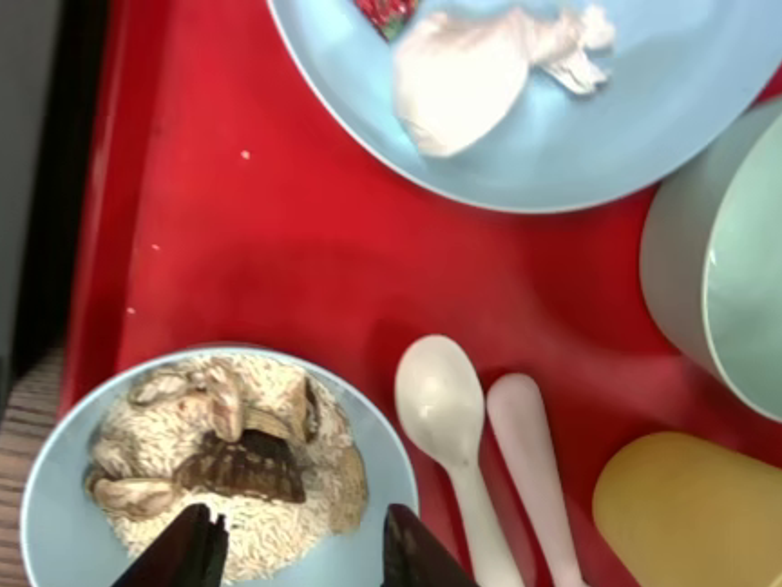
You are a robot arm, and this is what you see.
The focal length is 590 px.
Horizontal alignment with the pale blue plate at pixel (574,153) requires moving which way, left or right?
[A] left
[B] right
[B]
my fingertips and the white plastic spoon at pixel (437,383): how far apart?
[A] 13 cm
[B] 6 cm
[A]
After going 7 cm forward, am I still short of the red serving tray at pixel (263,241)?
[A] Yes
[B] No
[A]
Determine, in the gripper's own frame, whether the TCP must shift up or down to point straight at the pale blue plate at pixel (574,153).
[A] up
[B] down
[A]
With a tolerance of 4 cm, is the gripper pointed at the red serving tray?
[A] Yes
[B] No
[A]
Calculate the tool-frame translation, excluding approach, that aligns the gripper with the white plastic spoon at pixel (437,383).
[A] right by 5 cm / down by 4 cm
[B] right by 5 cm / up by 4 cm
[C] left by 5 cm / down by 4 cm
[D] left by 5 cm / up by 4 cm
[A]
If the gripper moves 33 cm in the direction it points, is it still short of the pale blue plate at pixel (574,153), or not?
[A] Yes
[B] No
[B]
